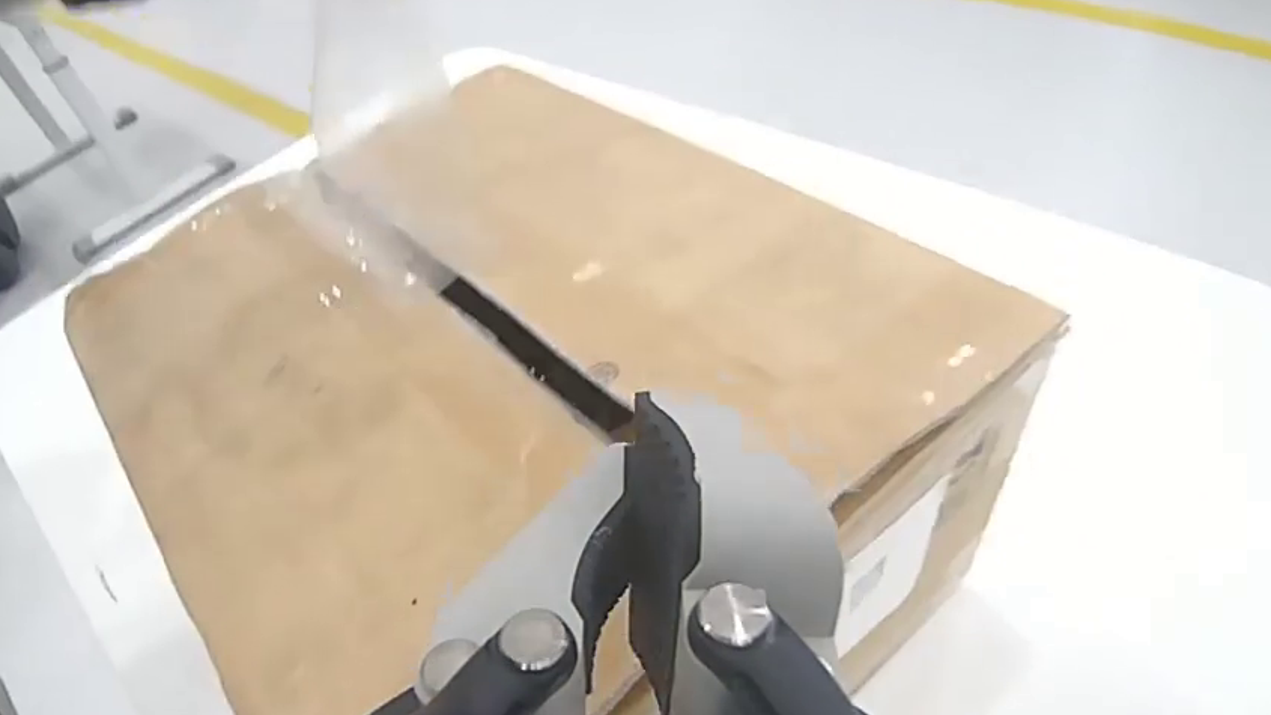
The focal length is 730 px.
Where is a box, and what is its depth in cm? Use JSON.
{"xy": [325, 441], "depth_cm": 22.3}
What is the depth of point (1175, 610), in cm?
30.7
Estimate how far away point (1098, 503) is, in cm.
34.4
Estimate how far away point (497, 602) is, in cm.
9.5
